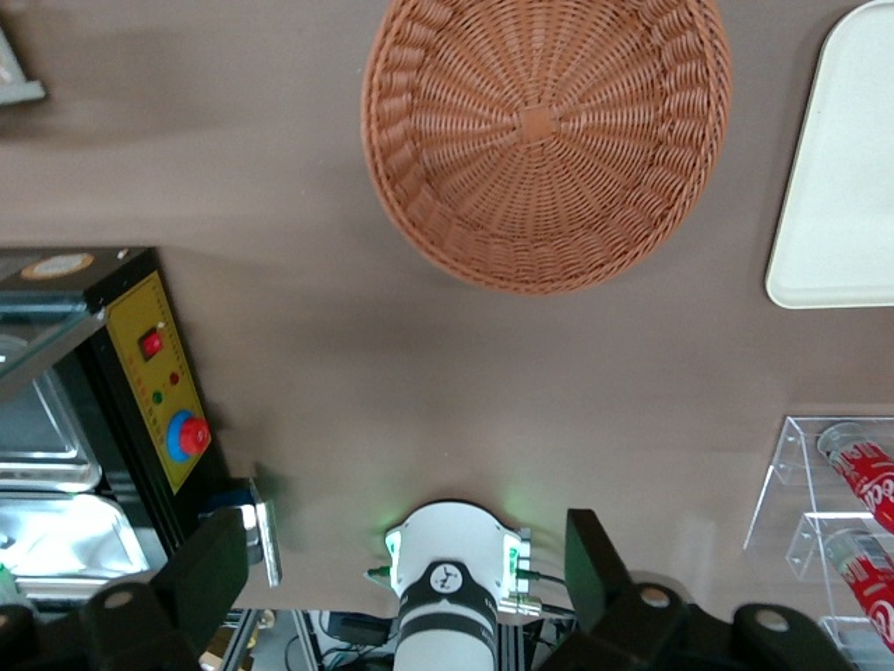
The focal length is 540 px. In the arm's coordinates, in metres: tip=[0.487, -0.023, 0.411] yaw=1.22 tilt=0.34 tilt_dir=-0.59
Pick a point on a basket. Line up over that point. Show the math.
Basket: pixel (545, 133)
Going straight down, the gripper lands at: (469, 199)
Offset right in the picture ~ 0.067 m
Offset up in the picture ~ 0.058 m
Picture right, in the arm's axes = (cos(yaw), sin(yaw)) = (cos(1.22), sin(1.22)) = (0.344, 0.939)
Picture up, in the arm's axes = (-sin(yaw), cos(yaw)) = (-0.939, 0.344)
Move = offset right * picture right + offset up * picture up = 0.067 * (0.344, 0.939) + 0.058 * (-0.939, 0.344) = (-0.031, 0.083) m
Goal = tip + move = (0.487, -0.023) + (-0.031, 0.083) = (0.456, 0.060) m
Length of the move = sqrt((-0.031)**2 + 0.083**2) = 0.089 m
Already lined up (within 0.02 m)? 0.089 >= 0.02, so no
